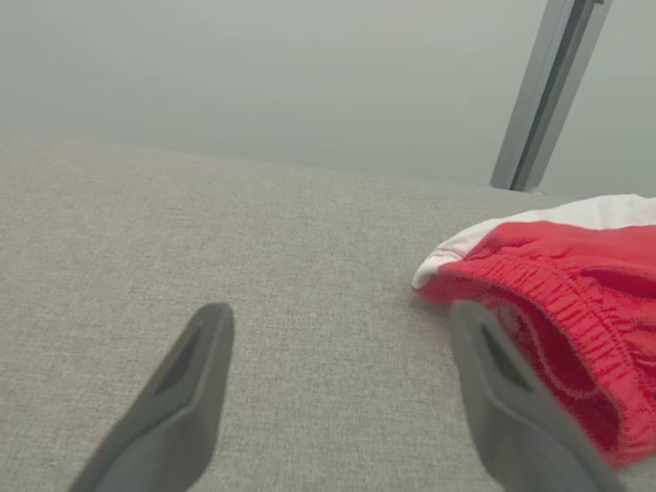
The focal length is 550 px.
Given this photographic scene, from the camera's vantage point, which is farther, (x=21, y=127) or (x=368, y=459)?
(x=21, y=127)

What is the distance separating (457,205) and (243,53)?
35.7 centimetres

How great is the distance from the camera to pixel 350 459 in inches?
7.33

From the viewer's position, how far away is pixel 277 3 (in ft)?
1.900

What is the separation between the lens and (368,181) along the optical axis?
383 mm

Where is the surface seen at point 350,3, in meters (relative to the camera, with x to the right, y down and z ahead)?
(0.025, -0.258, 0.579)

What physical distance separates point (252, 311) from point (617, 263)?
149mm

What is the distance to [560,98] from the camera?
64.2 cm

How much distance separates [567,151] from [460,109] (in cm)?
15.6

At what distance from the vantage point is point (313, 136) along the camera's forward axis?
665mm

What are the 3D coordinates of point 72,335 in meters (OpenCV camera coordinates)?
(-0.101, 0.035, 0.220)

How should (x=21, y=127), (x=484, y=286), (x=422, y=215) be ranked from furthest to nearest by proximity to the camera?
1. (x=21, y=127)
2. (x=422, y=215)
3. (x=484, y=286)

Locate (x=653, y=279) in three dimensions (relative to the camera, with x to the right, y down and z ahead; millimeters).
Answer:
(120, 13, 197)

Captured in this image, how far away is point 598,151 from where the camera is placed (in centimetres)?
67.5

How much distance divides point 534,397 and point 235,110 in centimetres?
61.2

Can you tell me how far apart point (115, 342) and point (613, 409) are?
0.615ft

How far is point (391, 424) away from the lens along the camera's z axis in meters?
0.199

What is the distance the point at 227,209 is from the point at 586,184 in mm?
549

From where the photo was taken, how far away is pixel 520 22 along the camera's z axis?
589 mm

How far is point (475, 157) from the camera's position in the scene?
0.680 metres

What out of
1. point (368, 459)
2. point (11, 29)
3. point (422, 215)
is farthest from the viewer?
point (11, 29)

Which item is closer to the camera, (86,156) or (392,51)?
(86,156)

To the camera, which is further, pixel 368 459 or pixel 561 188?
pixel 561 188
